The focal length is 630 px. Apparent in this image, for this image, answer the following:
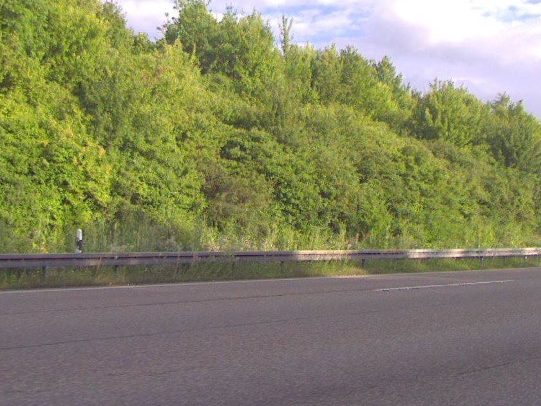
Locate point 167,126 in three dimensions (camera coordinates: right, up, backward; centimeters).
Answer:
(-436, 311, -2655)

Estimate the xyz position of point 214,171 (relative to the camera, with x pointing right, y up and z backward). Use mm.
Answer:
(-2334, 1215, -25788)

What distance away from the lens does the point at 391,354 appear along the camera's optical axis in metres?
6.95

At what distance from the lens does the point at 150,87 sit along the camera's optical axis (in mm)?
28821

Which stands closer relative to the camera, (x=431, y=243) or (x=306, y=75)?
(x=431, y=243)

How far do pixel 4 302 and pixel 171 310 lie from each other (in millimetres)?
3032

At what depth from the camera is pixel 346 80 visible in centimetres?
4863

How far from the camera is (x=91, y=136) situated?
21520mm

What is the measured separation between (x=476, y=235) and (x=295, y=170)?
9.70 meters

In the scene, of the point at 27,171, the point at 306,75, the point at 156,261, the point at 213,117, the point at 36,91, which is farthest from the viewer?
the point at 306,75

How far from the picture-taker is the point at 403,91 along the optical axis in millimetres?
62915

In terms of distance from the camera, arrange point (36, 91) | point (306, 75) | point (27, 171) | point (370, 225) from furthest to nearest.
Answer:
1. point (306, 75)
2. point (370, 225)
3. point (36, 91)
4. point (27, 171)

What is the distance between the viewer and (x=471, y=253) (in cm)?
3074

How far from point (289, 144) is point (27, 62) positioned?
39.0ft

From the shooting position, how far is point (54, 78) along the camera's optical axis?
29668mm

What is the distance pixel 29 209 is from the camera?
62.7 ft

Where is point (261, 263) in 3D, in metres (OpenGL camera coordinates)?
(-0.31, -1.74, -19.22)

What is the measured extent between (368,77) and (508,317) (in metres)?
39.8

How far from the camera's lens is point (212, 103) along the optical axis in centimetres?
2929

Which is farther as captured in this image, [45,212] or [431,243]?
[431,243]

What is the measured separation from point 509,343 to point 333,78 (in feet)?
133

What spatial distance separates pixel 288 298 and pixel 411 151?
2406 centimetres

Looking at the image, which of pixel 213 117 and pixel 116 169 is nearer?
pixel 116 169
